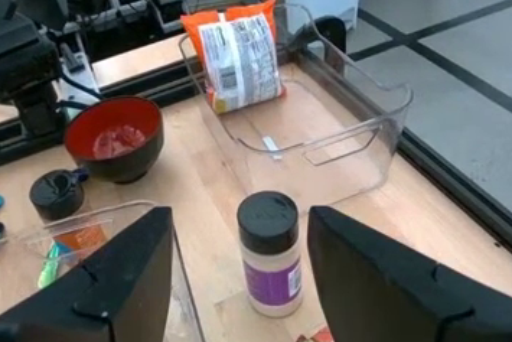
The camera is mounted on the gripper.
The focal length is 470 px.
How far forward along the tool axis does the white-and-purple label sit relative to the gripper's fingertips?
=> Approximately 205 mm.
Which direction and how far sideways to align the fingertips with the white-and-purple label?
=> 51 mm right.
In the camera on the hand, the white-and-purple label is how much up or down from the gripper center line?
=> 176 mm down.
